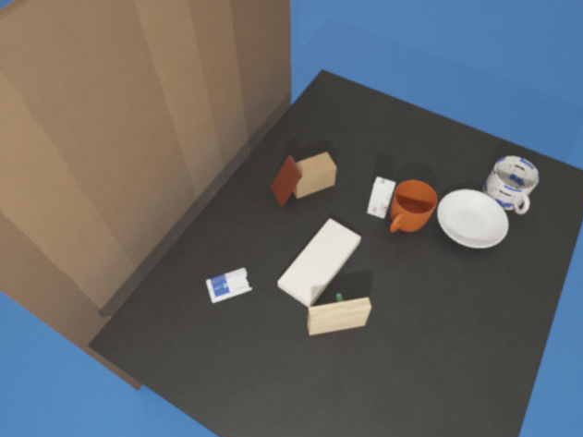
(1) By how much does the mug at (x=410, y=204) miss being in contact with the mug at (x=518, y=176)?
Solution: 155 millimeters
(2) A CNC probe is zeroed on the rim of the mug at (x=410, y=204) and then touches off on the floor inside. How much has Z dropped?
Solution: 80 millimeters
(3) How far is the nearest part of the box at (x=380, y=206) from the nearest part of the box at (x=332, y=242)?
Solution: 80 millimeters
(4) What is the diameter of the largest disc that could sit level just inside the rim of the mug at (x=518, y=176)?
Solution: 92 millimeters
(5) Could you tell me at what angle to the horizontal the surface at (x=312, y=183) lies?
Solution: 90°
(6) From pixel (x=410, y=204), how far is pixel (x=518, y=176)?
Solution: 271 millimeters
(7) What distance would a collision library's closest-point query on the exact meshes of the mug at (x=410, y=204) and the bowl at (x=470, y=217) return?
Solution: 16 millimeters
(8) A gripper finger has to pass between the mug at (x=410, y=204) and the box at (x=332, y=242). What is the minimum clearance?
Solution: 67 millimeters
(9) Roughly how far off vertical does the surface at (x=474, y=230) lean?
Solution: 90°
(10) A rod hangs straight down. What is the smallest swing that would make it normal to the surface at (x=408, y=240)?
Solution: 0°
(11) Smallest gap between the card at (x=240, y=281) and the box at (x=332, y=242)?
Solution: 57 millimeters
